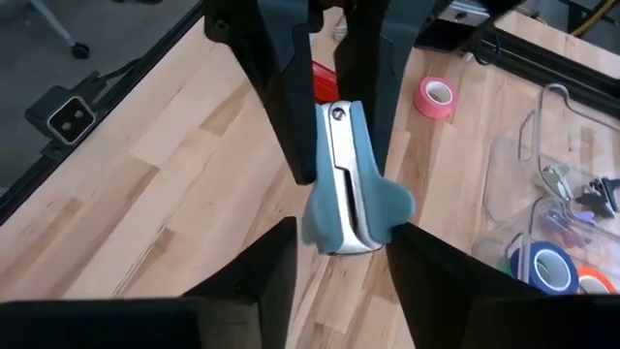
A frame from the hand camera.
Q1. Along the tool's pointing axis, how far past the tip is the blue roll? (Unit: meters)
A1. 0.184 m.

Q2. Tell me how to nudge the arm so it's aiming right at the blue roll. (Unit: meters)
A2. Right 0.250 m; down 0.168 m.

